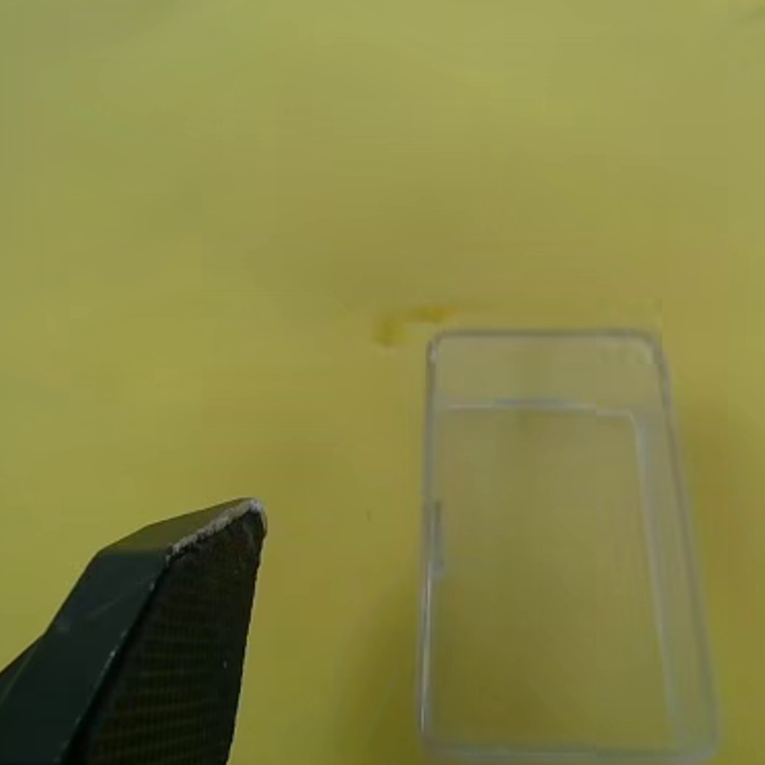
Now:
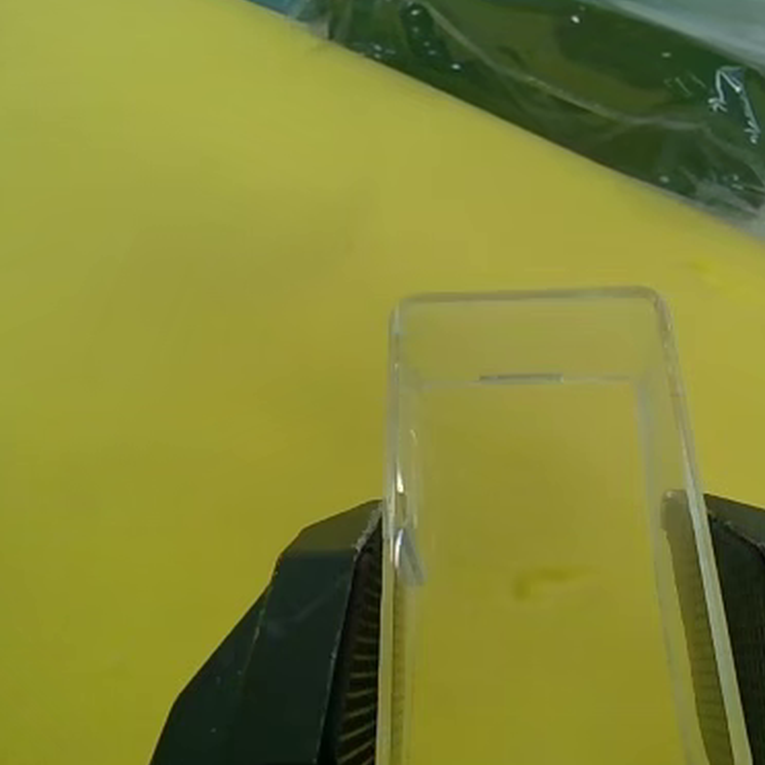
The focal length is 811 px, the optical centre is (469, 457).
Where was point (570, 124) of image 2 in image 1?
out of view
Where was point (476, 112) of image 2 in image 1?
out of view
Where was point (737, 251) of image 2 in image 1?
out of view
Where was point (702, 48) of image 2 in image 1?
out of view
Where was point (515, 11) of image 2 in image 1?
out of view
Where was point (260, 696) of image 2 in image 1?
on the gripper
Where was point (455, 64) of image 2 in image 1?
out of view
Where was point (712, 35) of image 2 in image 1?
out of view
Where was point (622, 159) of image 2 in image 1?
out of view
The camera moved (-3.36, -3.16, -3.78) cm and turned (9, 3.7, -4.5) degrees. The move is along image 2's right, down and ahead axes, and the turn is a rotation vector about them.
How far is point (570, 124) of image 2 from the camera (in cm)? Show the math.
In image 1: out of view, so can't triangulate
Estimated depth ≈ 33.5 cm
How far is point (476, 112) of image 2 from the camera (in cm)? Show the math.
In image 1: out of view, so can't triangulate
Estimated depth ≈ 33.5 cm
